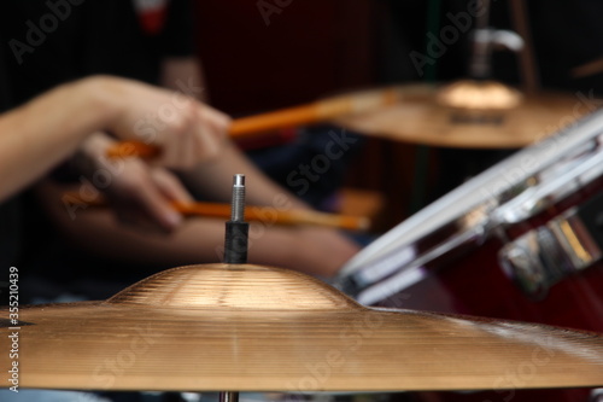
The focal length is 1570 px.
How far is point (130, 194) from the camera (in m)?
1.808
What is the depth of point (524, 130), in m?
1.950
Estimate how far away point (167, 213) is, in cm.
182.2
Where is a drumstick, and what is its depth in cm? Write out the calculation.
Position in the image: (253, 214)
Edge pixels: (65, 194), (369, 223)
Span in pixels = √((369 - 65)² + (223 - 194)²) = 305 px
Real span ≈ 36.0 cm
Distance = focal length × real span / span in pixels = 1570 × 36.0 / 305 = 185.3 cm
